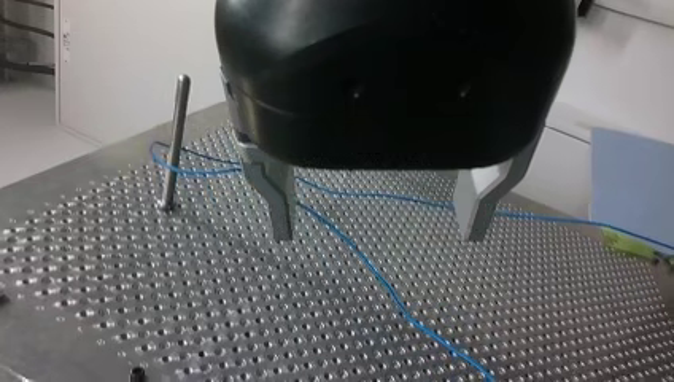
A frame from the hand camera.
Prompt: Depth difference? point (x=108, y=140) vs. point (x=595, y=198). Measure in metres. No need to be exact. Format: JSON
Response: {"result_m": 0.80}

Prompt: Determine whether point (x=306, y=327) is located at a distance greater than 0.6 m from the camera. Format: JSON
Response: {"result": false}

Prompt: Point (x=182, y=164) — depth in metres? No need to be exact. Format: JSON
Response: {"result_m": 0.63}

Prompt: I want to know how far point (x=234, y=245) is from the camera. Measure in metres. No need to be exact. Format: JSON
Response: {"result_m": 0.53}

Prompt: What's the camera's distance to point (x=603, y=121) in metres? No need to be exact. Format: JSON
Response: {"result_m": 1.39}

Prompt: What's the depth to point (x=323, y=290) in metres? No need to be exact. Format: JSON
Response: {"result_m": 0.51}

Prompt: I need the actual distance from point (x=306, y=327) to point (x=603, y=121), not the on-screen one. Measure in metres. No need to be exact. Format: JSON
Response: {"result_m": 1.26}

